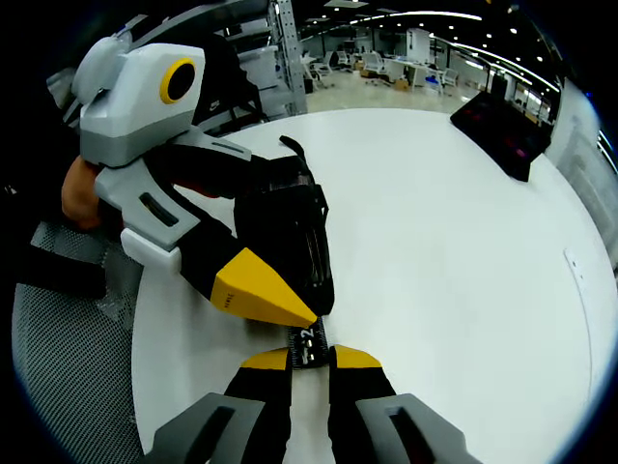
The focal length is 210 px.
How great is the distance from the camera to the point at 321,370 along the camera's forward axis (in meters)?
0.119

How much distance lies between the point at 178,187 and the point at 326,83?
13.894 ft

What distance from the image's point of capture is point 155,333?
141 millimetres

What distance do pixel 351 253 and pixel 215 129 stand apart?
0.971 m

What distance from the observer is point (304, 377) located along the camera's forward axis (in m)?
0.117

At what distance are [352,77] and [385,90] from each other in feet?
3.722

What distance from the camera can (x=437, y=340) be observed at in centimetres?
11.6

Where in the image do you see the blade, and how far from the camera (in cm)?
(306, 340), 10.7 cm

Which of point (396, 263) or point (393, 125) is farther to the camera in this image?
point (393, 125)

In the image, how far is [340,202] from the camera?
0.200 meters

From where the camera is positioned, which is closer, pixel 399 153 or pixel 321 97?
pixel 399 153

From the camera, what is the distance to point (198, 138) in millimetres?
126

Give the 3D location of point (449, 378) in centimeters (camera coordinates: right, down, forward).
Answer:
(9.9, 9.4, 9.7)

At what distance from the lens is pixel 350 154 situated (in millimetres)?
252

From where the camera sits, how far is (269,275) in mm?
92

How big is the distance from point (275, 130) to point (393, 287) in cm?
34.7

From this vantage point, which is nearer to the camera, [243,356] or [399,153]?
[243,356]

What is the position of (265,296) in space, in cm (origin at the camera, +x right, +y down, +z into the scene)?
(-2.0, 2.2, 8.5)
